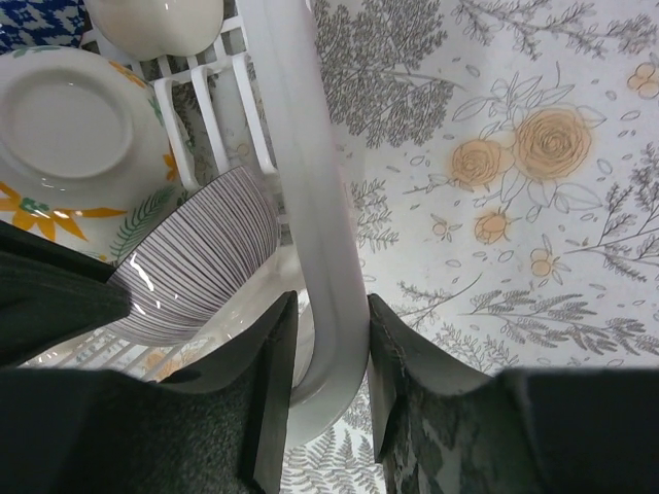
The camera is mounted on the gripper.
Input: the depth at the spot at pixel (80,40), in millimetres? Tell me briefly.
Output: The camera sees the spot at pixel (80,40) at a depth of 241 mm.
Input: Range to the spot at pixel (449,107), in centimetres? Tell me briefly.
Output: The spot at pixel (449,107) is at a depth of 23.4 cm.
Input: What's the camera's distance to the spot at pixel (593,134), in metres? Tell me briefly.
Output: The range from the camera to the spot at pixel (593,134) is 0.219 m.
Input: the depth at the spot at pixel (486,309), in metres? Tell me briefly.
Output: Measured from the camera, the spot at pixel (486,309) is 0.256 m away.
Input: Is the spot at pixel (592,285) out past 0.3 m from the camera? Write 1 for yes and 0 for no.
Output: 0
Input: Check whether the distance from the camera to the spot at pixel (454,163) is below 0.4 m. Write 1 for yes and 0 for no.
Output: 1
